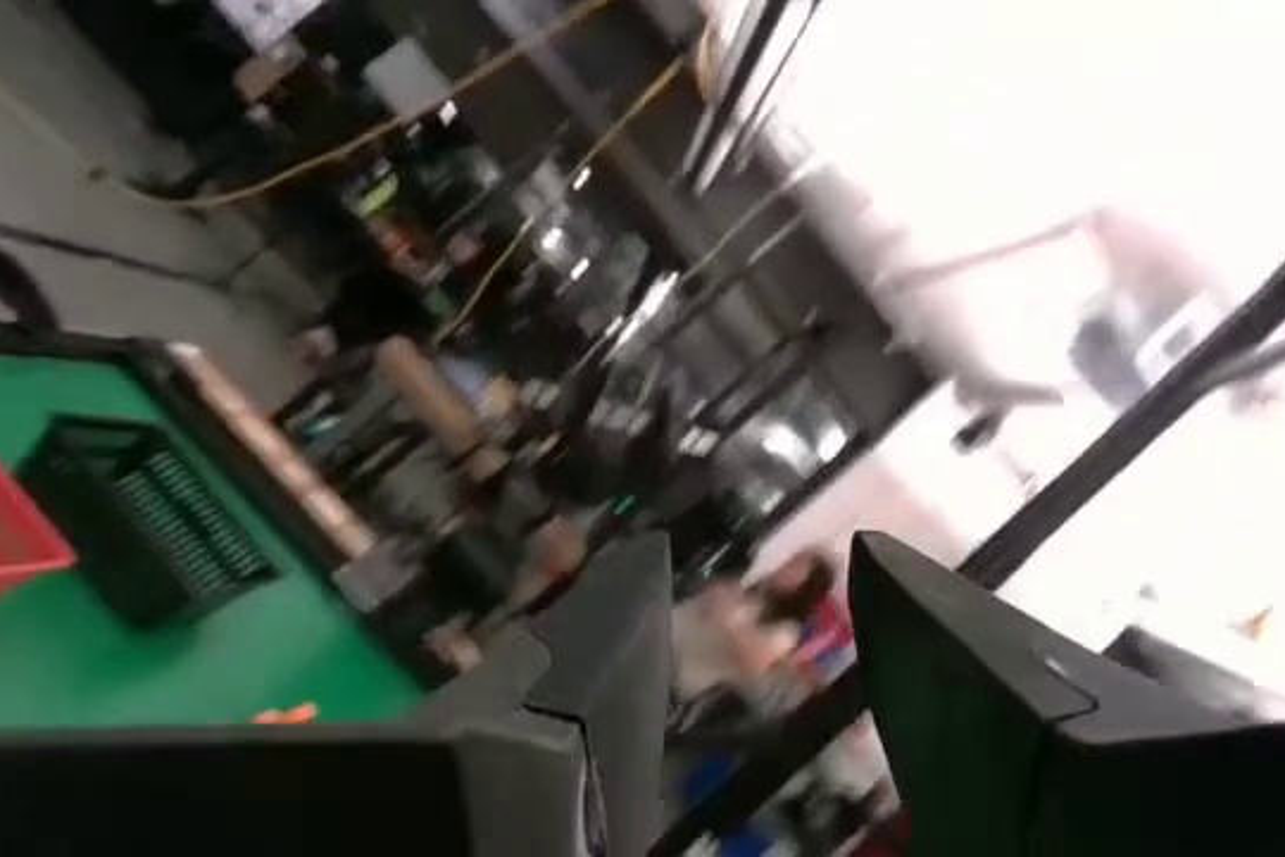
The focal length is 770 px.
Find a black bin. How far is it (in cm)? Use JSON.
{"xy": [163, 560], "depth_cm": 48.8}
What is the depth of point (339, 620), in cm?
71.8
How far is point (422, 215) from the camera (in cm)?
430.4
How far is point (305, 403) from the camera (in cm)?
266.8
